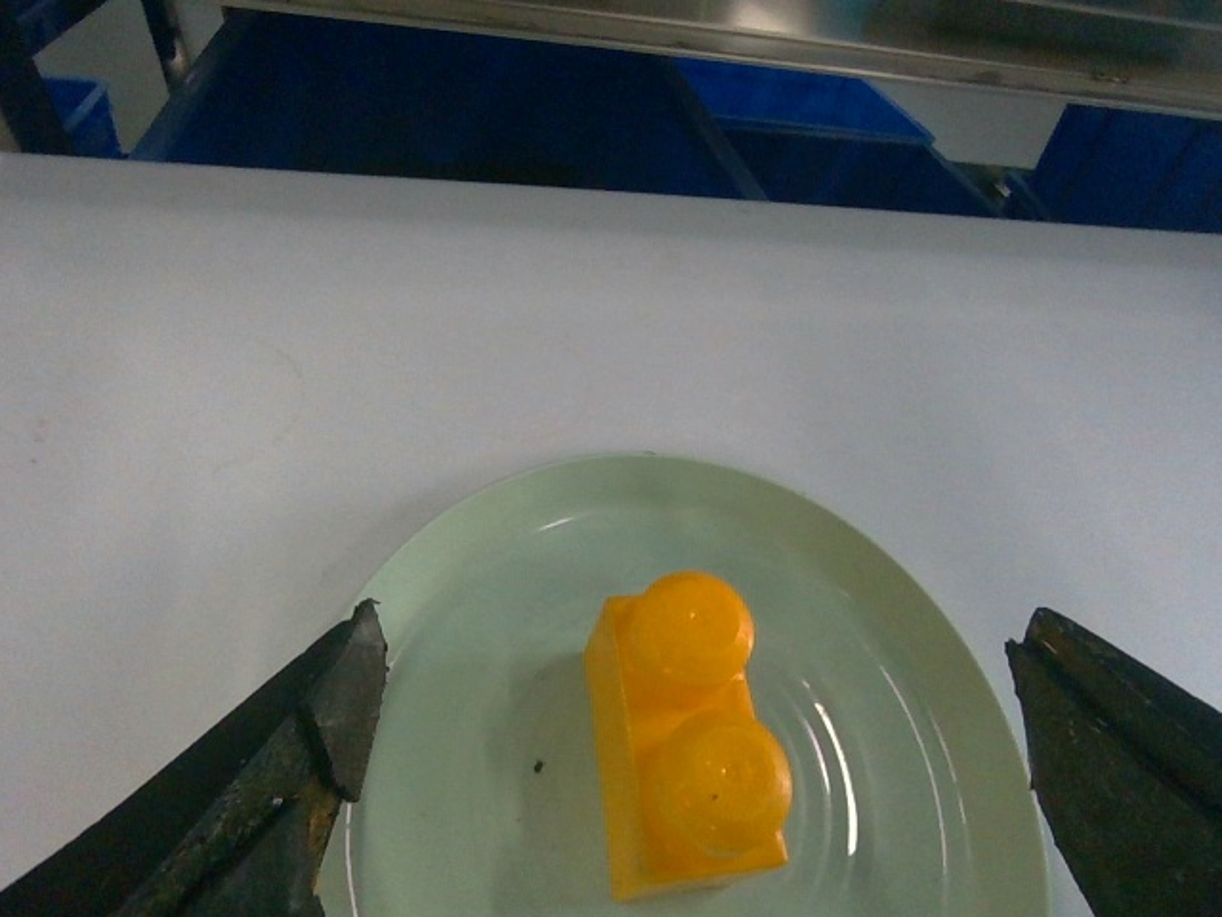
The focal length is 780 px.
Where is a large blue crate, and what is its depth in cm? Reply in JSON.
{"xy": [243, 100], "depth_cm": 52.1}
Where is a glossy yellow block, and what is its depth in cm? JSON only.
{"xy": [697, 784], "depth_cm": 14.8}
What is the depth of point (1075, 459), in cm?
31.4
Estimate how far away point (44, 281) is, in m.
0.265
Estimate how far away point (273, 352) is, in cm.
26.3
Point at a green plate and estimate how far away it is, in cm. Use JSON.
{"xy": [478, 820], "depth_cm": 18.4}
